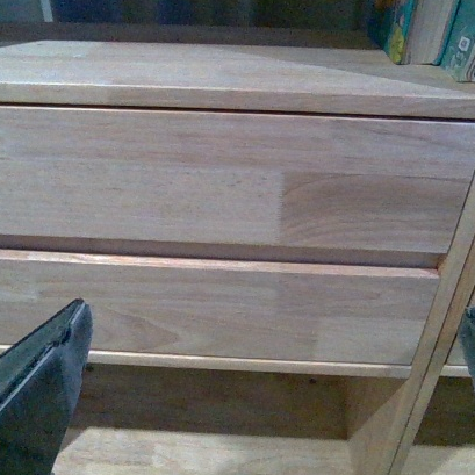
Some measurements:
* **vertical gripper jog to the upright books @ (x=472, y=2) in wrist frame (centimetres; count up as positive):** 4
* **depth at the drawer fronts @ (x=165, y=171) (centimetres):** 41
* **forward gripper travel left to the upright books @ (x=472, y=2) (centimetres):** 36
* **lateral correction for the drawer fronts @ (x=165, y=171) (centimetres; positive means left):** 7
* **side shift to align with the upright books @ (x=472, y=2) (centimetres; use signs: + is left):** -20
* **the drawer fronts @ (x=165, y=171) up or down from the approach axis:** down
